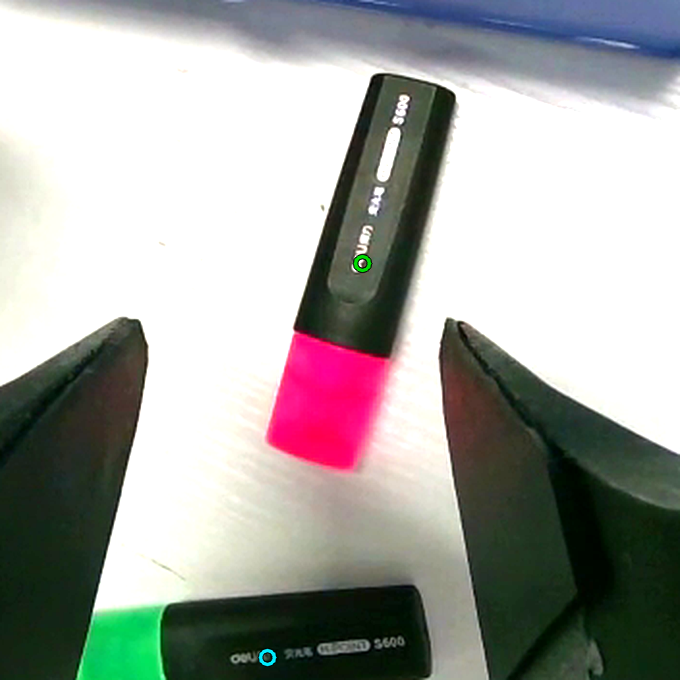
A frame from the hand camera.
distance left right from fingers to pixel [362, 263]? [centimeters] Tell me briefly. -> Approximately 1.6 cm to the right.
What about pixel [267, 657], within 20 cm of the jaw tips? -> Yes
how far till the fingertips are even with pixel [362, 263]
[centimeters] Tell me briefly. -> Estimated 4.1 cm.
